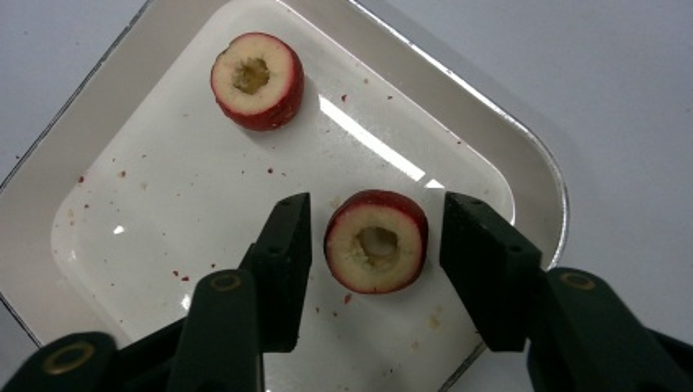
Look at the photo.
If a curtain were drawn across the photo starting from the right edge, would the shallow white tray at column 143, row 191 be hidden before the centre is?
no
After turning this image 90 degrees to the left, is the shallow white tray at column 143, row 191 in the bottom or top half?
bottom
